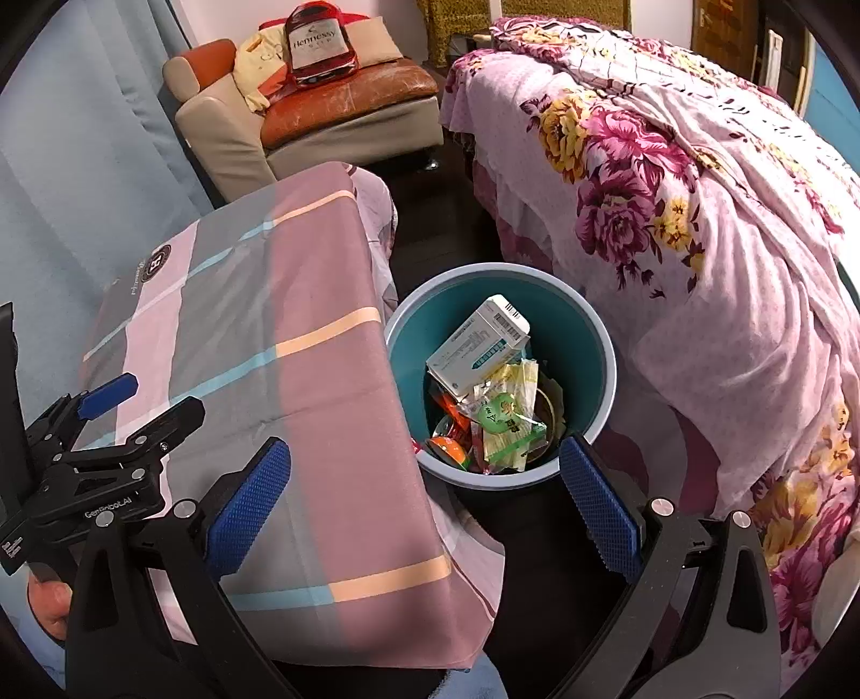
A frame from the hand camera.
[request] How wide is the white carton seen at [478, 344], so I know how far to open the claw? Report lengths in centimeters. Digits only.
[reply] 6.6
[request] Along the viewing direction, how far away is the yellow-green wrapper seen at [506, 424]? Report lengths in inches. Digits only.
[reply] 13.6
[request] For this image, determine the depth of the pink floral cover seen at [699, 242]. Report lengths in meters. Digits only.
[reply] 0.199
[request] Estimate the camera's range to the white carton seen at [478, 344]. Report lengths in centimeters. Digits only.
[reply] 38.2
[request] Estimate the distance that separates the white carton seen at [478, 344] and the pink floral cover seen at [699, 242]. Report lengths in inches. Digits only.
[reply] 10.5
